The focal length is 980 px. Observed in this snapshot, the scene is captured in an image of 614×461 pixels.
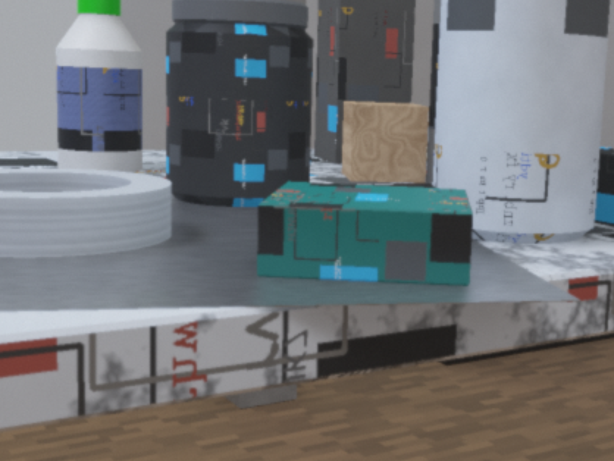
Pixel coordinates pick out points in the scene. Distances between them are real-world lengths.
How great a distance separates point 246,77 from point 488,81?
15.0 centimetres

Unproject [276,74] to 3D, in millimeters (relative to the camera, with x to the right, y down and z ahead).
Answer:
(-16, -87, 550)

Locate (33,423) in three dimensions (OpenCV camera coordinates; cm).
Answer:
(-8.1, 5.7, 30.1)

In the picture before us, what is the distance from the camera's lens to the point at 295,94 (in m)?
0.561

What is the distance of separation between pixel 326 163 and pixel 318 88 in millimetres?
84

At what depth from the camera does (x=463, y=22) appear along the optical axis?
0.460 m

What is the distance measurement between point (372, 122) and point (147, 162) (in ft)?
0.654

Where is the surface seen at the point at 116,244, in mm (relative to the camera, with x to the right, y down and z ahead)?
(-79, 6, 420)

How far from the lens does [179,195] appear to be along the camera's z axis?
572mm

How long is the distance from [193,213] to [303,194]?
145 mm

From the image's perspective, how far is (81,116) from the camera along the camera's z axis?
708 mm

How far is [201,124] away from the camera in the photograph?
55.2 centimetres

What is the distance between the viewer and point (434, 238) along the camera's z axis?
1.201ft

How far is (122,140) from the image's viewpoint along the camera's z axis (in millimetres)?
717

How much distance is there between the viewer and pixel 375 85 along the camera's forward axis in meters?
0.834

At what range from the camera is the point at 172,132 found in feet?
1.867
